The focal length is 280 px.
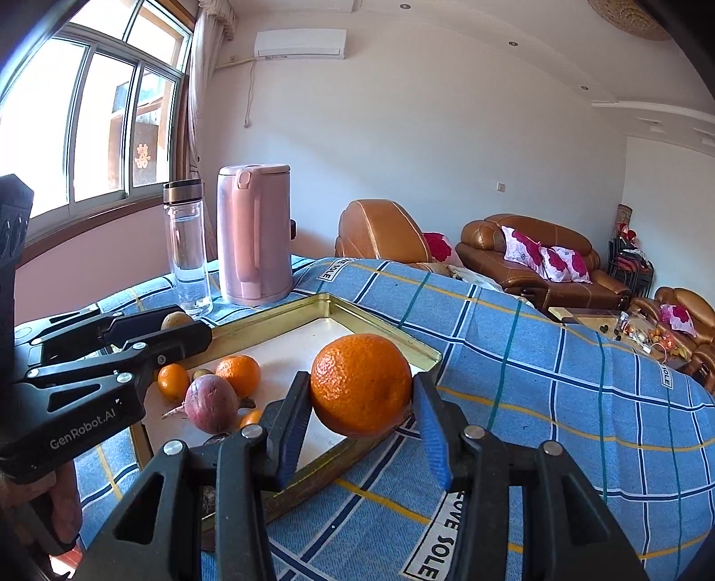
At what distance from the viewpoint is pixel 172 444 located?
6.3 centimetres

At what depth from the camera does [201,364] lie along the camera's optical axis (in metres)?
0.28

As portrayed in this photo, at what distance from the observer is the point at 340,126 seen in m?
2.04

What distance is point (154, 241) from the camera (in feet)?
4.64

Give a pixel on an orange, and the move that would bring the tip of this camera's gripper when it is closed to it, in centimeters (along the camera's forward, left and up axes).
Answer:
(361, 385), offset (-2.6, 0.1, 0.7)

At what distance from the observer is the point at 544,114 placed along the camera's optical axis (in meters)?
2.00

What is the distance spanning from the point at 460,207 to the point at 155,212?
8.626 feet

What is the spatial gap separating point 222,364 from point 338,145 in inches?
94.68

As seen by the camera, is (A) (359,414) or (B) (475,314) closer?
(A) (359,414)

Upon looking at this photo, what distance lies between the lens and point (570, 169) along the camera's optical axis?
2313 millimetres

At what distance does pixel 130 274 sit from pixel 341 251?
1.54 meters

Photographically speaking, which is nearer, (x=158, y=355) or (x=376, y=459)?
(x=158, y=355)

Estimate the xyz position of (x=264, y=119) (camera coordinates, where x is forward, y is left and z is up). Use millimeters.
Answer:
(1907, 855, 1676)

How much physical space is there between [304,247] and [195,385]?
245.5 cm

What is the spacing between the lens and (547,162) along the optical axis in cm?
228.1

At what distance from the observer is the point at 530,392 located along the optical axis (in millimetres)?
279

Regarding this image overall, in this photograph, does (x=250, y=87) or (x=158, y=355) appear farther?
(x=250, y=87)

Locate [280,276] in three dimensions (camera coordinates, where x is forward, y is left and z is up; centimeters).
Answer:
(45.9, 13.8, 5.4)
